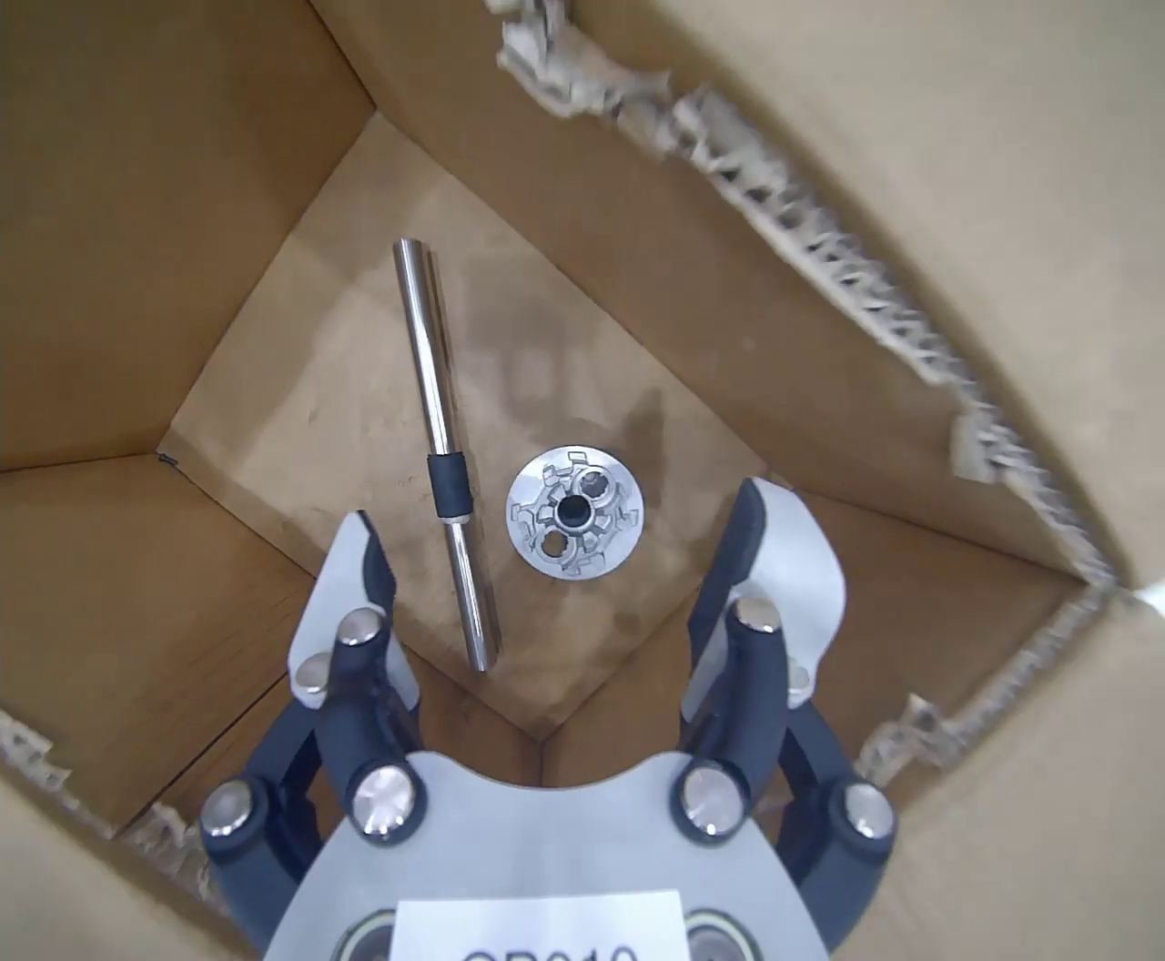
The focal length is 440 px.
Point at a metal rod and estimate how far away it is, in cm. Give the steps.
Position in the image: (437, 399)
Edge pixels: (408, 238), (485, 672)
Size in the image = √((485 - 408)² + (672 - 238)²) = 441 px
Actual size ≈ 23.2 cm
Distance from the camera = focal length · actual size / size in the image = 440 · 23.2 / 441 = 23.1 cm
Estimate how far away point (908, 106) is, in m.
0.070
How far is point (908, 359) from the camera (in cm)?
8.4
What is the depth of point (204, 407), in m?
0.235
